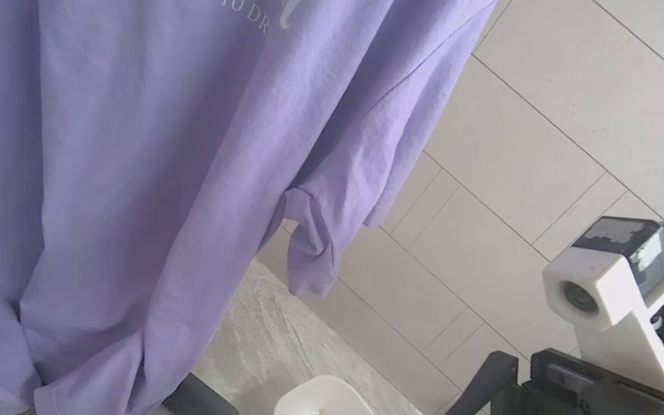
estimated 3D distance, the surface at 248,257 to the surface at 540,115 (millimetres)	513
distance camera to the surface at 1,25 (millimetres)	308
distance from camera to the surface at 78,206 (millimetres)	339
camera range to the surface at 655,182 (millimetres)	645
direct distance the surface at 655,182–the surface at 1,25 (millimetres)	738
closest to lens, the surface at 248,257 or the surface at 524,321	surface at 248,257
